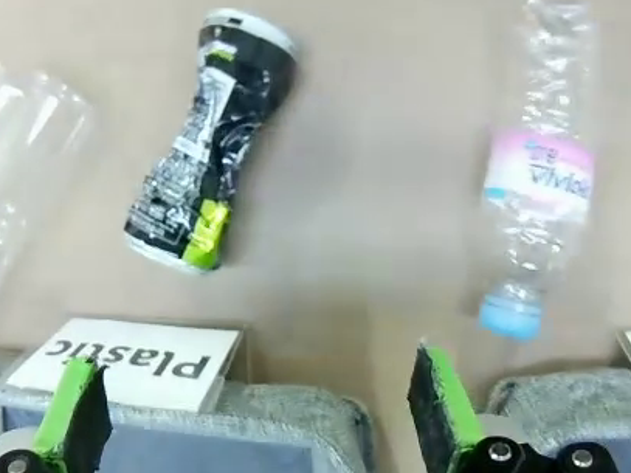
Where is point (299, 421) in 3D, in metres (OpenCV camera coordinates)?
(-0.006, 0.085, 0.250)

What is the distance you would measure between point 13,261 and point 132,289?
3.58 inches

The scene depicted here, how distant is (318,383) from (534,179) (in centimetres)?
16.1

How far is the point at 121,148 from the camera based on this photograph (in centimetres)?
32.1

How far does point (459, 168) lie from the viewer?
0.979 ft

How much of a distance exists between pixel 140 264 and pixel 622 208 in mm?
283

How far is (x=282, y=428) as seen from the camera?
22.2cm

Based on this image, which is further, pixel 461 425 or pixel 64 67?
pixel 64 67

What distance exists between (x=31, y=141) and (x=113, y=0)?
106mm

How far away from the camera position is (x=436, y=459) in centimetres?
11.6

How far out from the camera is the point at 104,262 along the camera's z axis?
0.324m

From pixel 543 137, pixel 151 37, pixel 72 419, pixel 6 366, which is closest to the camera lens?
pixel 72 419

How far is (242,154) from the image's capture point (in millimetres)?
279

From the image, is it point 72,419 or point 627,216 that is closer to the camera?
point 72,419

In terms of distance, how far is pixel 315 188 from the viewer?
30.8 cm

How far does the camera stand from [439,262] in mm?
301

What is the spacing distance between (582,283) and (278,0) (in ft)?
0.774

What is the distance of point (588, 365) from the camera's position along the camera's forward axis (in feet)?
0.959

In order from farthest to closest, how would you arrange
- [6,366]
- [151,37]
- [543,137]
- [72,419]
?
[151,37], [6,366], [543,137], [72,419]

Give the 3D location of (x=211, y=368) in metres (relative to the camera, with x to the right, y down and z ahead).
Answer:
(-0.051, 0.066, 0.273)

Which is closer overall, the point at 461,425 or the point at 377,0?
the point at 461,425

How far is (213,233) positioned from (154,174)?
44 millimetres

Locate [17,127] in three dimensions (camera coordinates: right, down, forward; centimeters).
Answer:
(-19.5, -7.1, 32.9)
